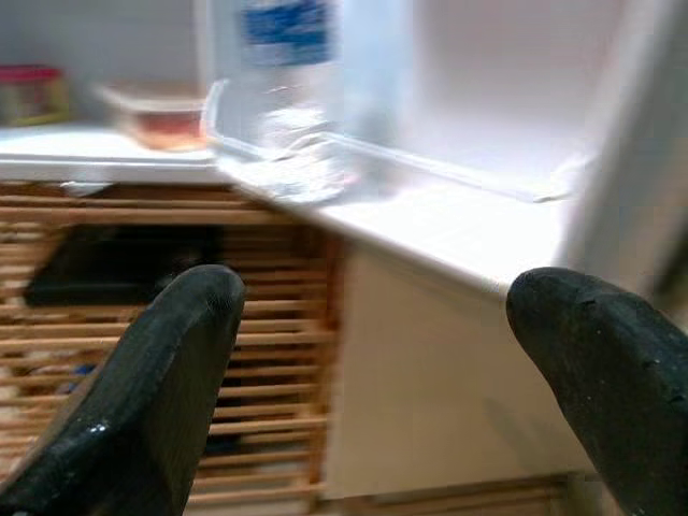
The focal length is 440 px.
**Question:** For this image, determine the depth of the surface at (284, 24). A rough figure will do.
**Answer:** Roughly 273mm

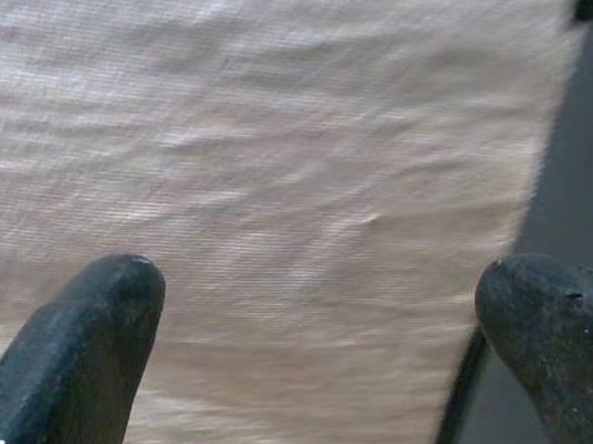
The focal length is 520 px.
**Question:** For this image, determine the depth of the surface at (448, 14). A rough figure will do.
**Answer:** Roughly 183mm

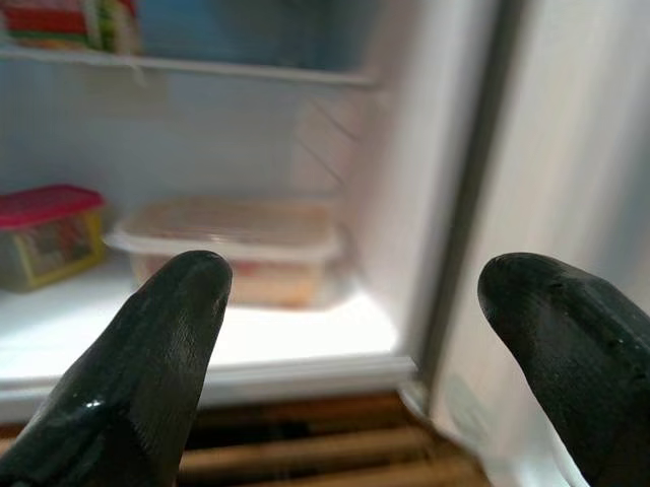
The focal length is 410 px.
**Question:** For this image, determine the depth of the surface at (4, 349). A rough figure will do.
**Answer:** Roughly 267mm

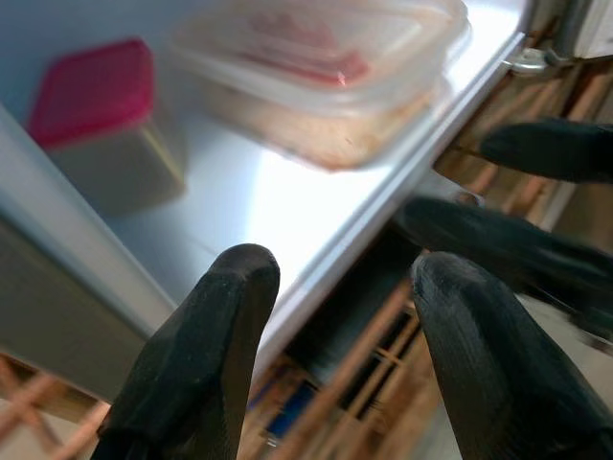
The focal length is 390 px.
**Question:** For this image, determine the depth of the surface at (525, 18). A rough figure will do.
**Answer:** Roughly 329mm

